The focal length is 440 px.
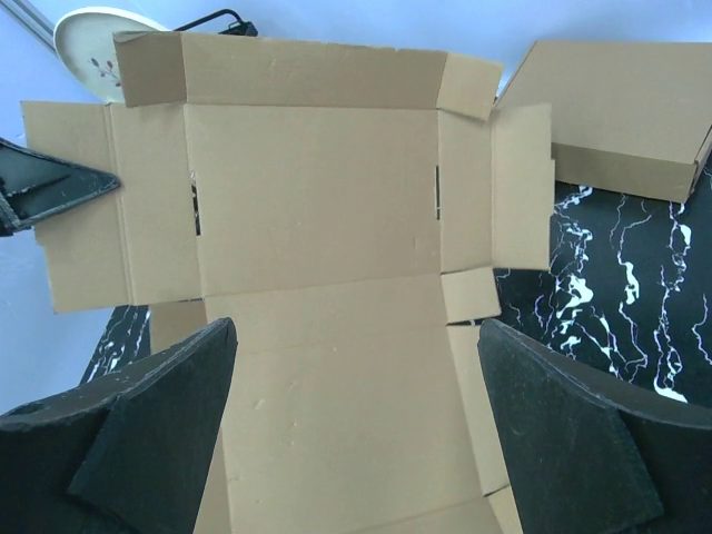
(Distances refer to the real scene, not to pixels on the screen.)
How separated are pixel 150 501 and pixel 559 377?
0.089 meters

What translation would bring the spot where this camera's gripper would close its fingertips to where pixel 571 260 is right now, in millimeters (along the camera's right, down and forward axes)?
(257, -33, 376)

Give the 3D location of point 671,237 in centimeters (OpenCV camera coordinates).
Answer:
(35.2, -3.9, 48.8)

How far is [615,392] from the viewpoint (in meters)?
0.084

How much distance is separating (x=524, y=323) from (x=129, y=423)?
494mm

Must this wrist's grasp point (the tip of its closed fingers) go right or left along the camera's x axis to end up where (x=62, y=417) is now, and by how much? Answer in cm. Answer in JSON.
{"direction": "left", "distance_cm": 4.4}

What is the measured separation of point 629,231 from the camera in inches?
20.13

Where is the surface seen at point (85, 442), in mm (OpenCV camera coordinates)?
(-44, 27, 68)

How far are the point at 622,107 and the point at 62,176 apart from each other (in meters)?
0.585

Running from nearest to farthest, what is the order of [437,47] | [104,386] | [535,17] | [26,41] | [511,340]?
[104,386], [511,340], [535,17], [437,47], [26,41]

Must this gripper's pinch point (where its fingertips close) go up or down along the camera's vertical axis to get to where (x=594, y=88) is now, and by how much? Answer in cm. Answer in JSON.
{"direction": "up", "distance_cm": 25.4}

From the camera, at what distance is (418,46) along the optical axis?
689 mm

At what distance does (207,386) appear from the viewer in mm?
121

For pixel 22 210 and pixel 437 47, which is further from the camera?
pixel 437 47

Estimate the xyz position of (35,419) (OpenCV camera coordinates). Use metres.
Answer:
(-0.050, 0.023, 0.066)

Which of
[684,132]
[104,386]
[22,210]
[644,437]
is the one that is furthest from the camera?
[684,132]

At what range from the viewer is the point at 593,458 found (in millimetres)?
77

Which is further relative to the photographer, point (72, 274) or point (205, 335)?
point (72, 274)

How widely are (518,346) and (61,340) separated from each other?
925mm

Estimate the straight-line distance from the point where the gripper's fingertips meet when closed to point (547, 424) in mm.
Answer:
71

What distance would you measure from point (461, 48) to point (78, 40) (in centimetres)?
53.5

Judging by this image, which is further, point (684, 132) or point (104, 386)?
point (684, 132)

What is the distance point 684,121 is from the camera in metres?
0.480

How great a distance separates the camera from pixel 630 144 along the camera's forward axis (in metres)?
0.496

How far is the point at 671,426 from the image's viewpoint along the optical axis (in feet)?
0.191

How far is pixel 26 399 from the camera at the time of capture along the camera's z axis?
75.8 centimetres
